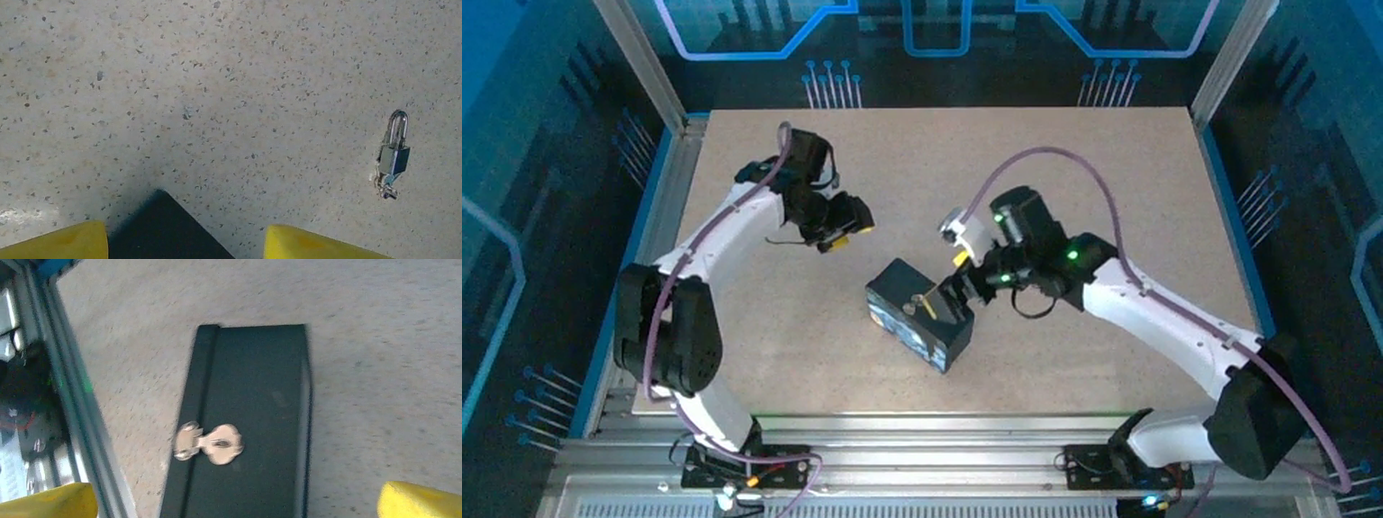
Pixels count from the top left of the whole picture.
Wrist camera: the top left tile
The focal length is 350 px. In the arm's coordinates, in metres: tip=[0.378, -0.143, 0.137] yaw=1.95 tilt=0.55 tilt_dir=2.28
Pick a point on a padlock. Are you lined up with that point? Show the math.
Padlock: at (392, 155)
Going straight down, the gripper lands at: (75, 116)
Error right in the image ≈ 0.302 m
Error up in the image ≈ -0.083 m
Image right, in the arm's axes = (cos(yaw), sin(yaw)) = (cos(1.95), sin(1.95)) = (-0.370, 0.929)
Image up, in the arm's axes = (-sin(yaw), cos(yaw)) = (-0.929, -0.370)
Move = error right × image right + error up × image up = 0.302 × (-0.370, 0.929) + (-0.083) × (-0.929, -0.370) = (-0.035, 0.311) m
New position = tip + move = (0.378, -0.143) + (-0.035, 0.311) = (0.343, 0.168) m
Distance to move = √((-0.035)² + 0.311²) = 0.313 m
Lined up (within 0.02 m)? 0.313 ≥ 0.02, so no
